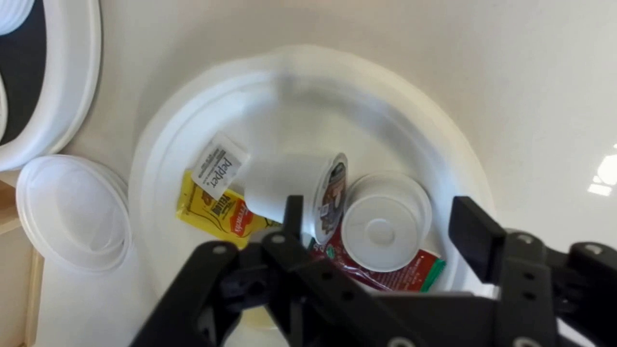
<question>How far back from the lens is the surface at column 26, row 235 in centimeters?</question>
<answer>28.1 centimeters</answer>
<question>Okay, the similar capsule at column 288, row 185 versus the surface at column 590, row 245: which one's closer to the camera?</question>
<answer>the surface at column 590, row 245</answer>
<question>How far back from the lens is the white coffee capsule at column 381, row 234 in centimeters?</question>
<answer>18.8 centimeters</answer>
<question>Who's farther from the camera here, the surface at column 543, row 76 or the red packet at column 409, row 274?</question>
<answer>the red packet at column 409, row 274</answer>
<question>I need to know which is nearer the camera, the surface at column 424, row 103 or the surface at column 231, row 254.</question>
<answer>the surface at column 231, row 254</answer>
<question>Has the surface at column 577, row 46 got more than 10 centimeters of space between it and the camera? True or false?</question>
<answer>true</answer>
